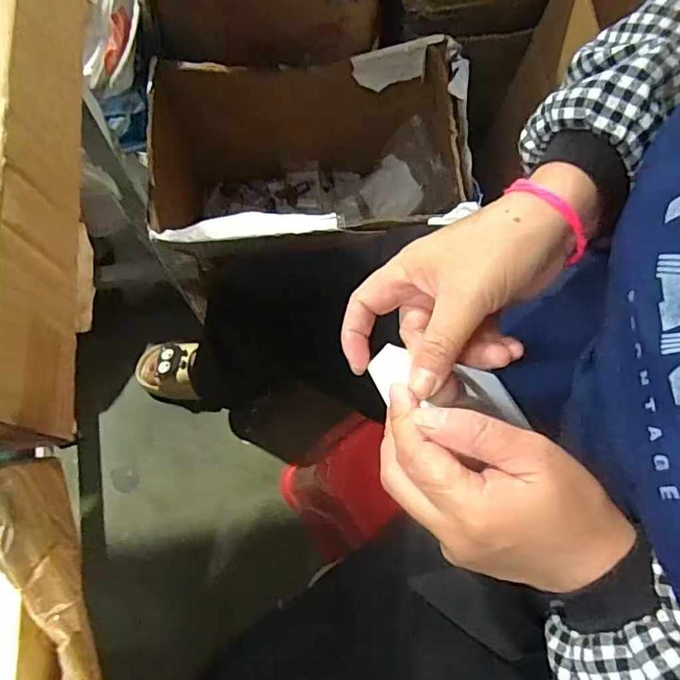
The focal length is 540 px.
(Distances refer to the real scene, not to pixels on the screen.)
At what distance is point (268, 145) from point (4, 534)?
0.816 m

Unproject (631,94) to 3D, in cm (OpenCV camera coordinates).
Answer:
(13.6, -11.5, 25.1)

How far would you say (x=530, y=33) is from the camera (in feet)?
2.809

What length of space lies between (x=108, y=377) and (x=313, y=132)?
0.566 metres

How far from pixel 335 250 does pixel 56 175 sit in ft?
1.530

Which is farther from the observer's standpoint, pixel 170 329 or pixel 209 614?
pixel 170 329

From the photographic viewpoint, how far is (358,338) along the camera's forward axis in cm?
29.5

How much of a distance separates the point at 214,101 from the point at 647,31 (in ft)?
2.094

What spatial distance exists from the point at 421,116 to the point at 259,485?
67.7cm

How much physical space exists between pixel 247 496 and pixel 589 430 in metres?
0.758

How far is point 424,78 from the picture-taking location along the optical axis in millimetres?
802

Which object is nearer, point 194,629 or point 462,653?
point 462,653

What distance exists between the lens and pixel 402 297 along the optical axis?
28.9 centimetres

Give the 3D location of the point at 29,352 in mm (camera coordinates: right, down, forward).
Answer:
(-112, 5, 193)

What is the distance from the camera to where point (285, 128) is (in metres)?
0.852

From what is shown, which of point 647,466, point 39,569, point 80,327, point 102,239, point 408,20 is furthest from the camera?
point 102,239

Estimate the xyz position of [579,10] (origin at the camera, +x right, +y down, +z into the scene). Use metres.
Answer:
(0.308, -0.423, 0.689)

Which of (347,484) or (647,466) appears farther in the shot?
(347,484)

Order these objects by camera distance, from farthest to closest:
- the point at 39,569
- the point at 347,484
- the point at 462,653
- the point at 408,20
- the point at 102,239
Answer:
1. the point at 102,239
2. the point at 408,20
3. the point at 347,484
4. the point at 462,653
5. the point at 39,569

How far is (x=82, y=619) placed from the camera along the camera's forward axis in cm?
17.4

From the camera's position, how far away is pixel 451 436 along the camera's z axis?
0.240 meters

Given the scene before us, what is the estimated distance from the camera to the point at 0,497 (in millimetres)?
170

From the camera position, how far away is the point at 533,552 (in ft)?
0.751
